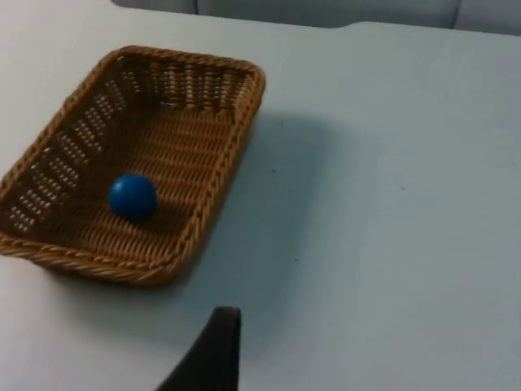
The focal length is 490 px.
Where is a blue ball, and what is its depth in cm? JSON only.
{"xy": [133, 199], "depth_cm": 46.7}
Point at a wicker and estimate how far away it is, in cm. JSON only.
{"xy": [165, 116], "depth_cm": 58.8}
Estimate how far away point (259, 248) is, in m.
0.47
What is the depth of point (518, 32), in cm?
73.0
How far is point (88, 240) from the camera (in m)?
0.47
